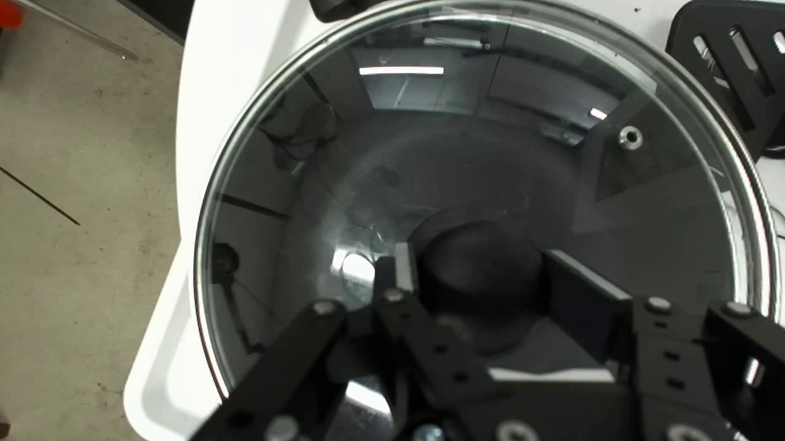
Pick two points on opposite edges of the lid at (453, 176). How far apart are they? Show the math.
True size ~ 23.3 cm
Endpoints: (201, 216), (734, 132)
Apparent size = sqrt((734 - 201)**2 + (216 - 132)**2) = 540 px
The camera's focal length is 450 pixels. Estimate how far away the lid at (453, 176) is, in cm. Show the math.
Distance = focal length * true size / apparent size = 450 * 23.3 / 540 = 19.4 cm
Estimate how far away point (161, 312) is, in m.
0.313
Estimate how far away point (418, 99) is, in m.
0.207
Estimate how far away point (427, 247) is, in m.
0.155
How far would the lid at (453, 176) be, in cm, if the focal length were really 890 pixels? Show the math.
Distance = focal length * true size / apparent size = 890 * 23.3 / 540 = 38.4 cm
